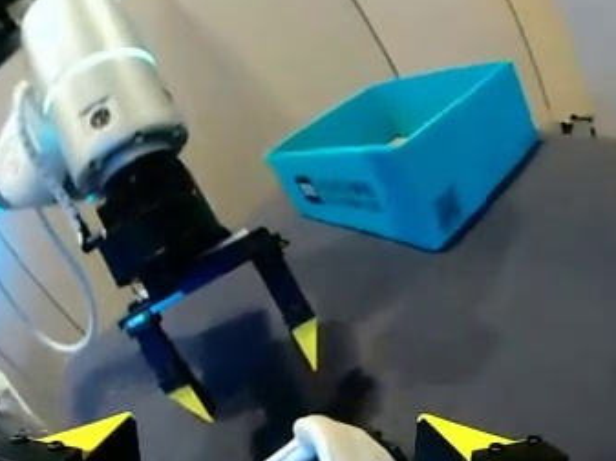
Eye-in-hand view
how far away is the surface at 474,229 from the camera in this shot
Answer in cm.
The camera is 44.9cm from the surface at 474,229.
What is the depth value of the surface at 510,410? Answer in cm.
That's 24.0cm.
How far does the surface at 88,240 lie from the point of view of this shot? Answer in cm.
About 25.4cm from the camera.
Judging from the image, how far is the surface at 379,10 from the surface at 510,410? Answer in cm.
About 207.7cm, straight-line.
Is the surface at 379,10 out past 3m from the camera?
No.
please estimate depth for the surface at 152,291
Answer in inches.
It's 10.2in away.
